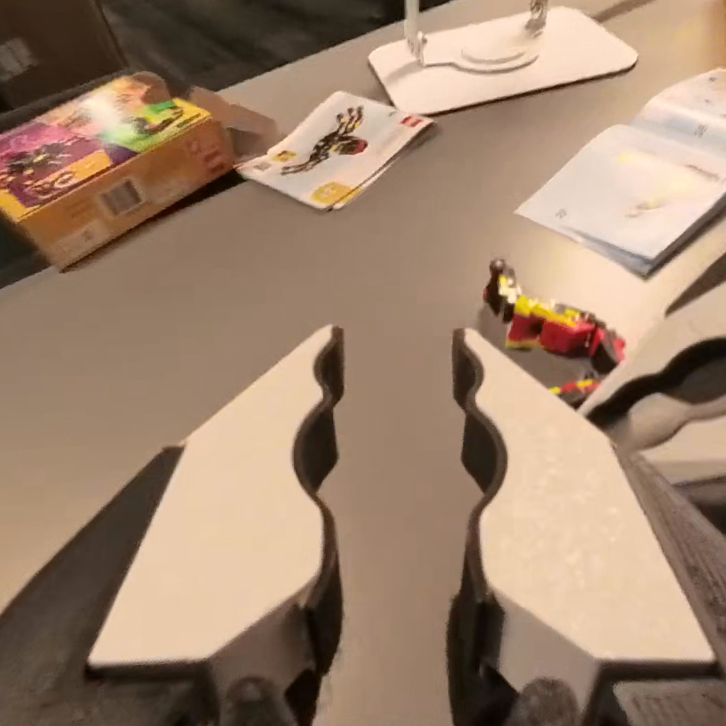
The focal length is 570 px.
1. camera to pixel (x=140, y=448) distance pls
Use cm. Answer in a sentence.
The range from the camera to pixel (x=140, y=448) is 30.7 cm.
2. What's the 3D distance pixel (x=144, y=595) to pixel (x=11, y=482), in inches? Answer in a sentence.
The distance of pixel (x=144, y=595) from pixel (x=11, y=482) is about 11.1 in.
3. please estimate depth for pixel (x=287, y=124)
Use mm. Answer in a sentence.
The camera is separated from pixel (x=287, y=124) by 531 mm.
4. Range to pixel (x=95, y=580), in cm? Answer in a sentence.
From the viewpoint of this photo, pixel (x=95, y=580) is 7.3 cm away.
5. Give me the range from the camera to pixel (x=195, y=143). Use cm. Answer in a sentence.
Seen from the camera, pixel (x=195, y=143) lies at a depth of 45.0 cm.
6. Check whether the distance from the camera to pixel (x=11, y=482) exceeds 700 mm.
Nope
